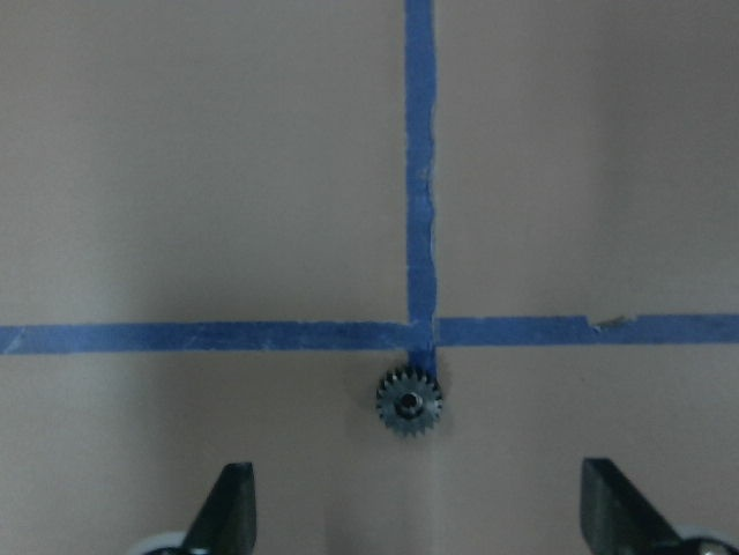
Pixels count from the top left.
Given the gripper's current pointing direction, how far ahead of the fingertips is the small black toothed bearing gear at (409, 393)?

1.8 centimeters.

